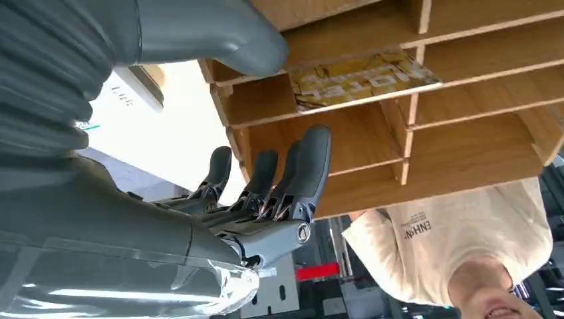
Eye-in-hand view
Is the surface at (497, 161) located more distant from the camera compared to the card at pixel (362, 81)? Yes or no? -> yes
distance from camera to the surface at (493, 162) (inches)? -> 8
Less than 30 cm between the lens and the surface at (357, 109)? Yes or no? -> yes
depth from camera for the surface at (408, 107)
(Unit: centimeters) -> 16
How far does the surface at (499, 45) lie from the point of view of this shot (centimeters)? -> 15
